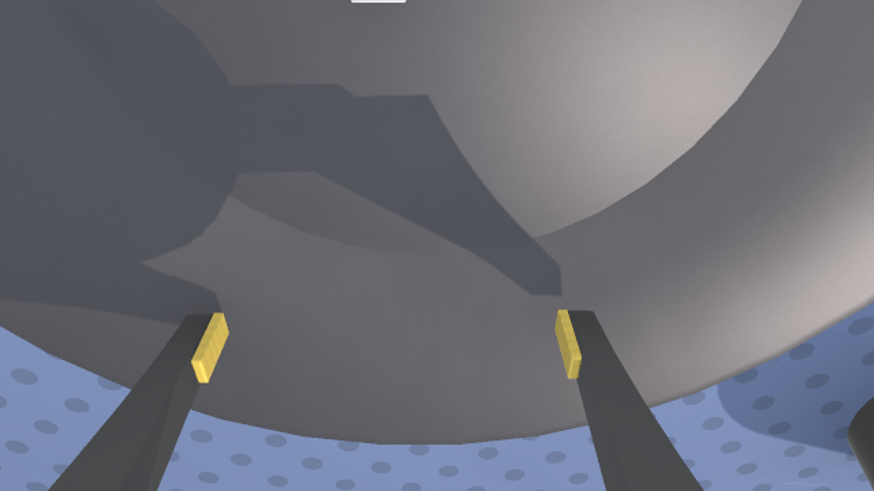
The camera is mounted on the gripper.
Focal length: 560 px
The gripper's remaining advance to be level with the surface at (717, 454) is two centimetres.
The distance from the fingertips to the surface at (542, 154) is five centimetres.
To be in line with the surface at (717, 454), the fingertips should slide eleven centimetres right.
